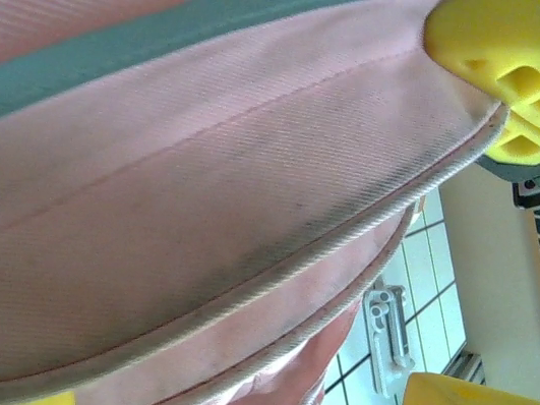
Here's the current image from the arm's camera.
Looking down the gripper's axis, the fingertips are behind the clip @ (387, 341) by 0.26 m.
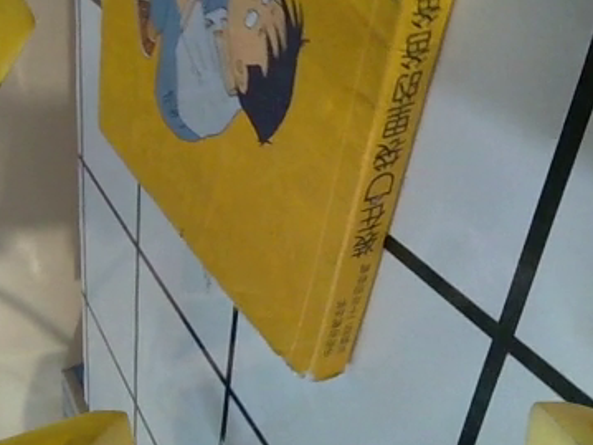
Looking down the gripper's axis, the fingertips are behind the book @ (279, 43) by 0.08 m.
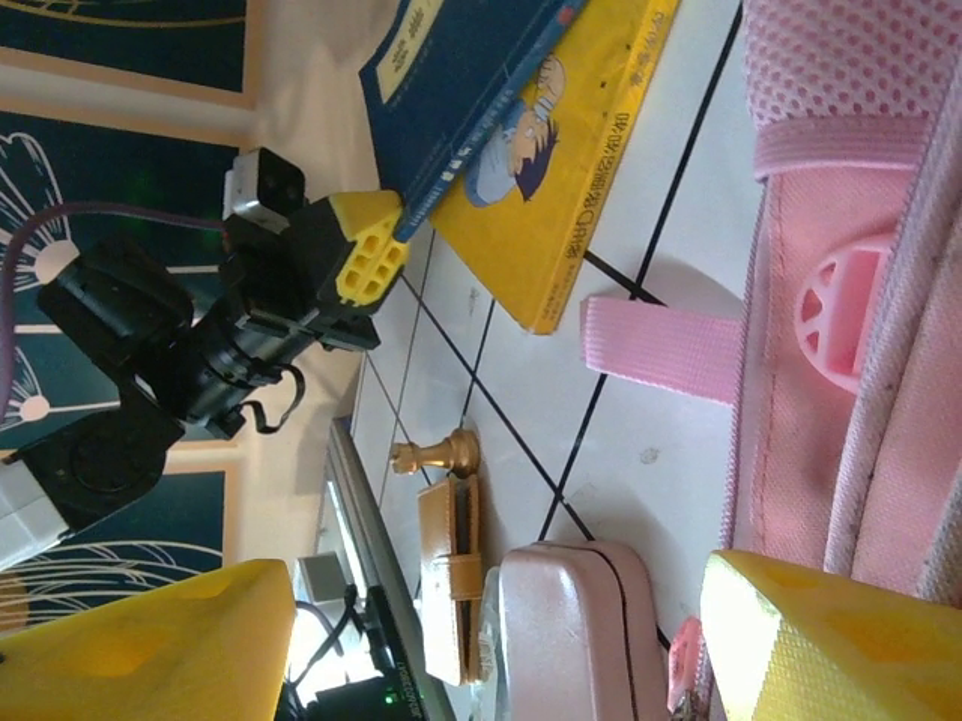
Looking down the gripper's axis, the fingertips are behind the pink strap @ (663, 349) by 0.11 m.
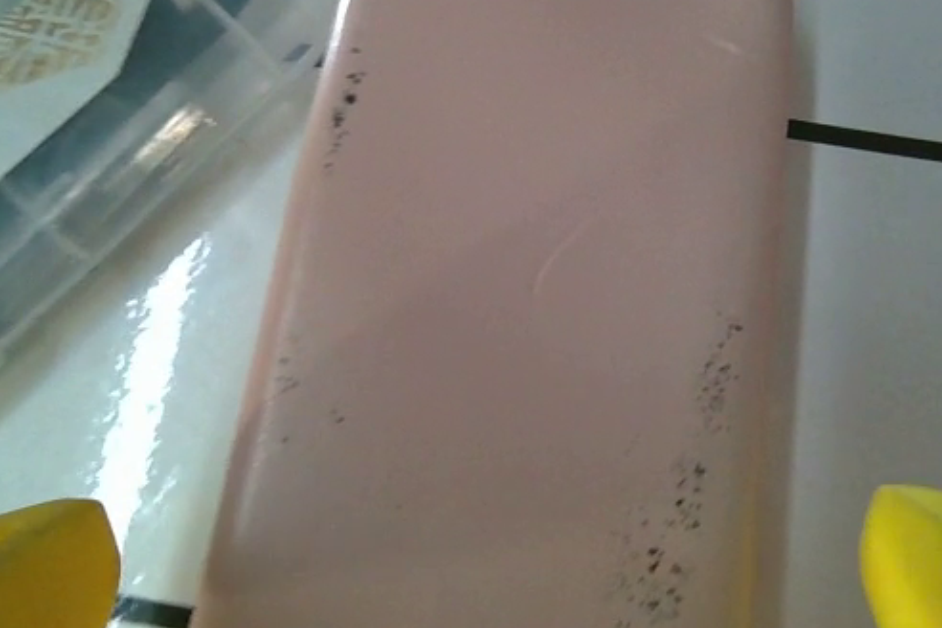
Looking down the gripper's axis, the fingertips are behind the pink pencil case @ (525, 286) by 0.03 m.
